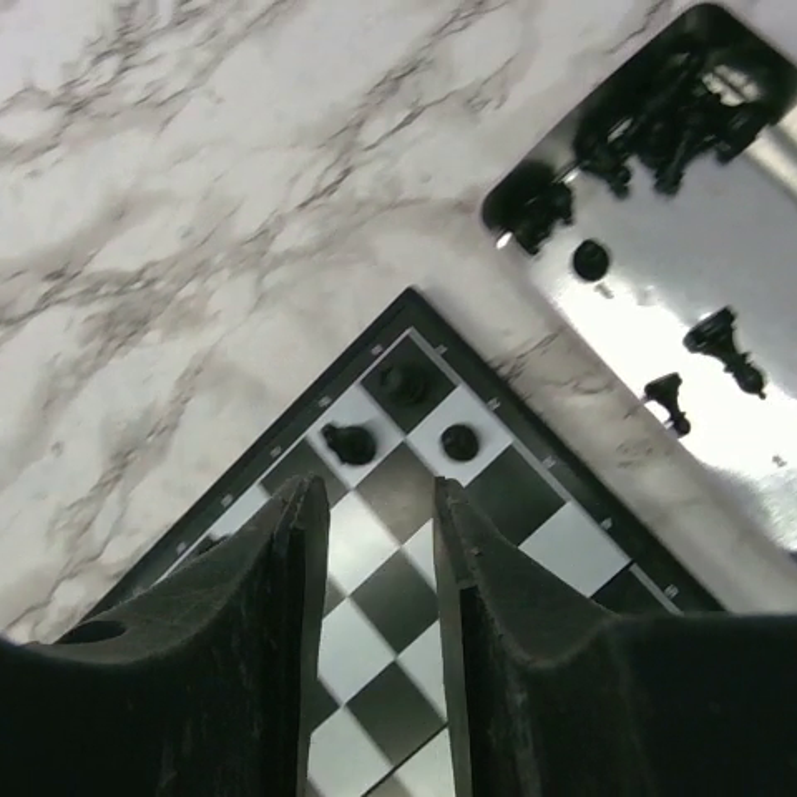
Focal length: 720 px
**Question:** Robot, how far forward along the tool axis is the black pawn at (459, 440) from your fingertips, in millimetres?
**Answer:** 94

